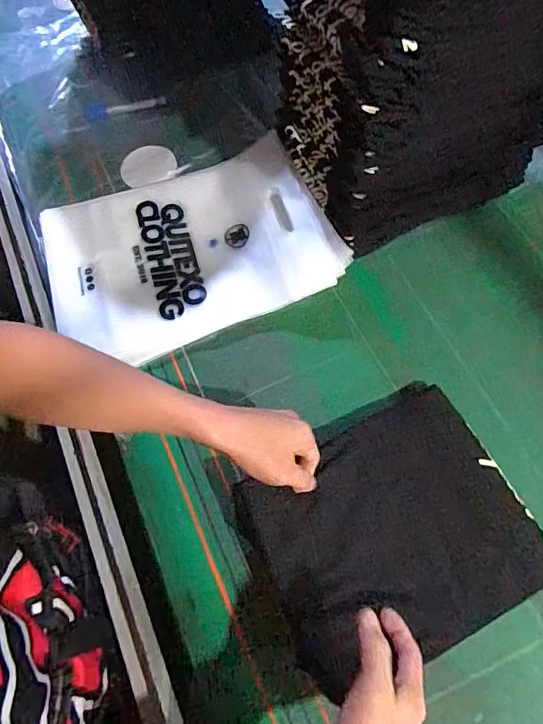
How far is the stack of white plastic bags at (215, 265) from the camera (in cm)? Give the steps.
Endpoints: (54, 320), (332, 226)
True size ≈ 40.0 cm
Size in the image = √((332 − 54)² + (320 − 226)²) = 293 px
Focal length ≈ 480 px
Distance from the camera = focal length × true size ÷ size in the image = 480 × 40.0 ÷ 293 = 65.5 cm
